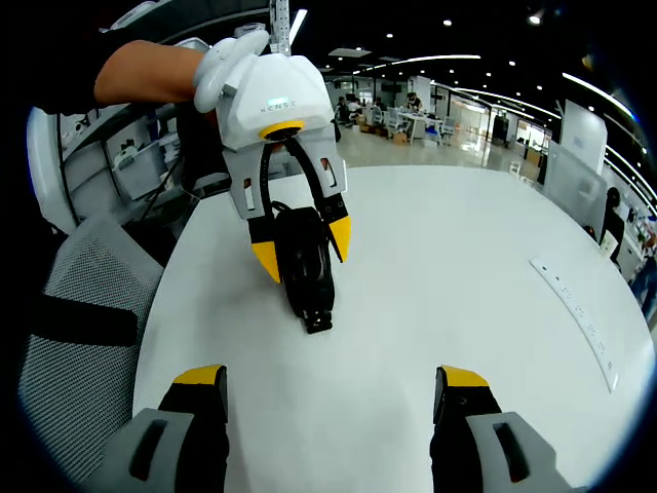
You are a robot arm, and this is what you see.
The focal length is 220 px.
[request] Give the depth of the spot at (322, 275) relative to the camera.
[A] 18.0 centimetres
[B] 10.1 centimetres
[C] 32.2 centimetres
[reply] A
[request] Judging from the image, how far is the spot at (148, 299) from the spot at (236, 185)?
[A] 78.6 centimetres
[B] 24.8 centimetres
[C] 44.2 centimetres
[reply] B
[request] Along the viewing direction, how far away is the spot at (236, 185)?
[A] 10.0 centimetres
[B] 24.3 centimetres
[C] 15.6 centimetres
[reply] C
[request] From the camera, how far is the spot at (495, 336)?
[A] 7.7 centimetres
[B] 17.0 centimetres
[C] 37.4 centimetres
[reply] B
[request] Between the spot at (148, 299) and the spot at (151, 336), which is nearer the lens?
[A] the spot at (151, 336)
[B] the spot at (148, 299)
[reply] A
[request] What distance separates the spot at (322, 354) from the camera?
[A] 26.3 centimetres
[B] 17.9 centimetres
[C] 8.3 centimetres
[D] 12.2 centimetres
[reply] B
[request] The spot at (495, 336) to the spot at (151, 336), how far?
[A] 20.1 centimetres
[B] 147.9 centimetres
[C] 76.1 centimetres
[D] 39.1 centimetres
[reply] D
